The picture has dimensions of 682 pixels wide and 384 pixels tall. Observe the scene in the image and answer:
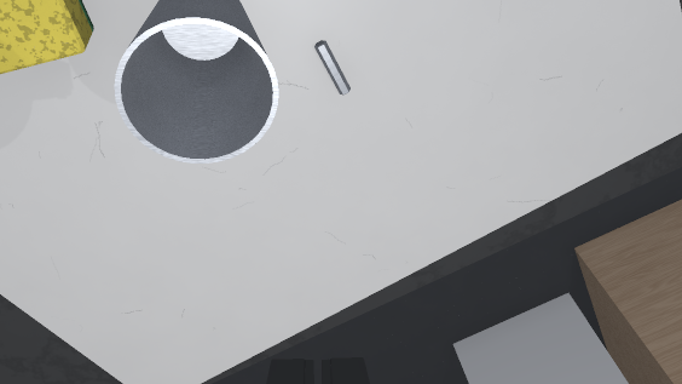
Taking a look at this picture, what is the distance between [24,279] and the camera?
0.497 m

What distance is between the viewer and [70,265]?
1.630ft

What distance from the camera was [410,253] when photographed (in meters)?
0.552

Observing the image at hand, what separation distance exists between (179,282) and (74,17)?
246 millimetres

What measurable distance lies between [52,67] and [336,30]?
18.9cm

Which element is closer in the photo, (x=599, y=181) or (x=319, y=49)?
(x=319, y=49)

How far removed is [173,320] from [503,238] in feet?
0.998

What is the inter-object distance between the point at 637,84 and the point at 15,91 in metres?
0.456

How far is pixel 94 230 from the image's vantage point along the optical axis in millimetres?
481

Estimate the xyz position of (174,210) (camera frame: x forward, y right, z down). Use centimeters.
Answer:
(48.3, -13.0, 1.4)

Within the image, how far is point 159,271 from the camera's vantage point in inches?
20.31

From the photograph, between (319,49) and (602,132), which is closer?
(319,49)

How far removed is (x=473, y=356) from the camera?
179.2 centimetres

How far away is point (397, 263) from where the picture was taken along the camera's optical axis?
1.825 feet

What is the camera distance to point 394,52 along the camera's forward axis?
0.438 m

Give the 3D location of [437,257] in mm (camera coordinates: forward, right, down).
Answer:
(560, 87, 59)
